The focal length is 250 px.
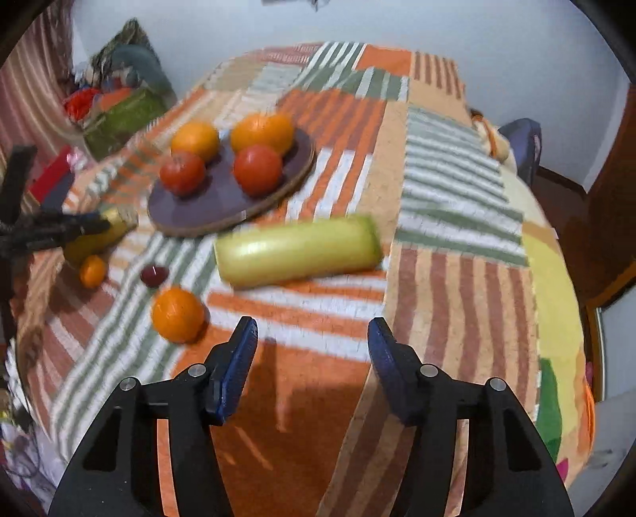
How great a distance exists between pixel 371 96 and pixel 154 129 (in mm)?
368

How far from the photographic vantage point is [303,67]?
393 millimetres

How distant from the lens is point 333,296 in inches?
6.08

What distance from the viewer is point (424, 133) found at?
263 millimetres

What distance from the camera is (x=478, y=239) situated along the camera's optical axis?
0.552ft

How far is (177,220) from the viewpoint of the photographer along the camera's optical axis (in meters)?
0.211

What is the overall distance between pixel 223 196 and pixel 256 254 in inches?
4.44

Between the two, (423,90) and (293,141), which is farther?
(423,90)

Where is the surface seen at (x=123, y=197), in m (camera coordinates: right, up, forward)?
(-0.276, 0.098, 0.275)

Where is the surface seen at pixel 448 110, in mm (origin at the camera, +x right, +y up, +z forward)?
(238, 265, 314)

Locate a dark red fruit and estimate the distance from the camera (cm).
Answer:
(154,275), 17.1 cm

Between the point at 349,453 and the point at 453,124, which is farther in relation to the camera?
the point at 453,124

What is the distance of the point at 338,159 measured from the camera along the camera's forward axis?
0.764 feet

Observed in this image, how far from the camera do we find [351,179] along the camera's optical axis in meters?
0.213

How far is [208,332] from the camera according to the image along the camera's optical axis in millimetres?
148

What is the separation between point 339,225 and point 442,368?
108 mm

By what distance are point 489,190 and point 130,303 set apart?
0.365 m

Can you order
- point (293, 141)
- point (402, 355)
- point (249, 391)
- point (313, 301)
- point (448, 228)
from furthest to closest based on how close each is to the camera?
point (293, 141) > point (448, 228) > point (313, 301) > point (249, 391) > point (402, 355)
